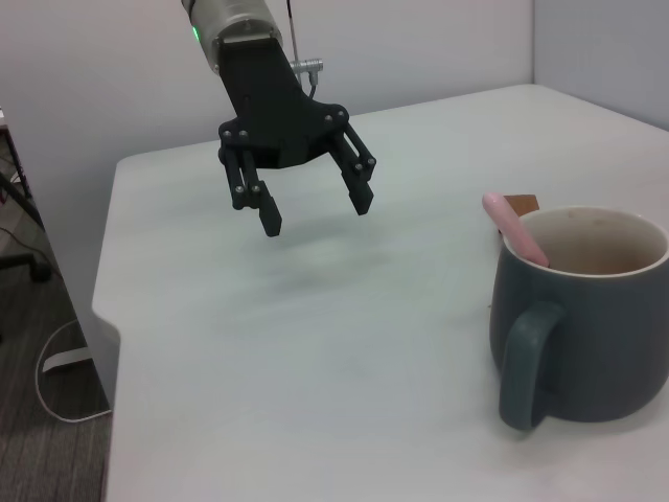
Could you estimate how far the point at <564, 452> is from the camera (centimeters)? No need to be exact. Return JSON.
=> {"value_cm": 31}
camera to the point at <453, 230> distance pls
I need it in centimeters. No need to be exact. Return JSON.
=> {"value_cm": 54}
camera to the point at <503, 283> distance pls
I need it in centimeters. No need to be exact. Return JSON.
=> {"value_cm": 32}
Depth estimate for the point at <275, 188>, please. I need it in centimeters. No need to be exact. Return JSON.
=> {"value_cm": 67}
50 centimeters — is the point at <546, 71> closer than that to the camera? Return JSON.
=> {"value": false}
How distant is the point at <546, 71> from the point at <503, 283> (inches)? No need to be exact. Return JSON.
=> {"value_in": 27}
